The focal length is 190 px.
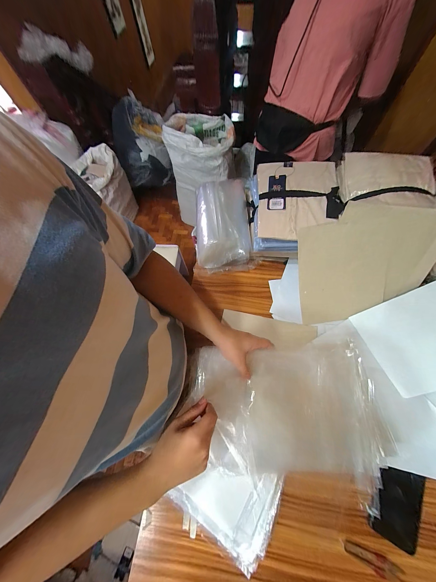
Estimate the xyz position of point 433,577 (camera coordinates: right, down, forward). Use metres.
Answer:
(0.377, 0.500, 0.336)

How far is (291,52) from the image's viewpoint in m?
0.661

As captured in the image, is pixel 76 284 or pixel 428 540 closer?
pixel 76 284

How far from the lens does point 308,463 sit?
0.382 meters

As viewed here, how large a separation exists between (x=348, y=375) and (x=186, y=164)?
129.6cm

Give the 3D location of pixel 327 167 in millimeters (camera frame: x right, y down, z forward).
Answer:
(292, -329, 513)

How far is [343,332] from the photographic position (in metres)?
0.506

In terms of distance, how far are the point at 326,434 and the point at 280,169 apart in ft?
2.128

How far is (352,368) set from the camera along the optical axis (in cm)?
43.8

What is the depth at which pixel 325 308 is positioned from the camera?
0.517 m

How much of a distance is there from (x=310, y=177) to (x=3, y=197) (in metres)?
0.587

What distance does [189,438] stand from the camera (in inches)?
12.29

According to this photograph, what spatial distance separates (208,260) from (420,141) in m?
1.527

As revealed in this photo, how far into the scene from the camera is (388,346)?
46.5 centimetres

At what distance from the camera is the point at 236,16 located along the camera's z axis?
1.292 meters

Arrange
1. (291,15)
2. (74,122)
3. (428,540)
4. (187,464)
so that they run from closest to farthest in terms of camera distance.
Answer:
1. (187,464)
2. (428,540)
3. (291,15)
4. (74,122)

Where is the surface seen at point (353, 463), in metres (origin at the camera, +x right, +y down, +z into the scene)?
(0.262, 0.333, 0.371)

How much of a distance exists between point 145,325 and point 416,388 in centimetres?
58.5

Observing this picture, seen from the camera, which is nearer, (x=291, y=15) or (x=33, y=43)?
(x=291, y=15)

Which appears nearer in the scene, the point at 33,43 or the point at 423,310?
the point at 423,310

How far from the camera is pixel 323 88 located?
2.226ft

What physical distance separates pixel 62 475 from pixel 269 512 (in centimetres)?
38.2

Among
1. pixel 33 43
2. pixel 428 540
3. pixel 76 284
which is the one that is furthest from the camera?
pixel 33 43
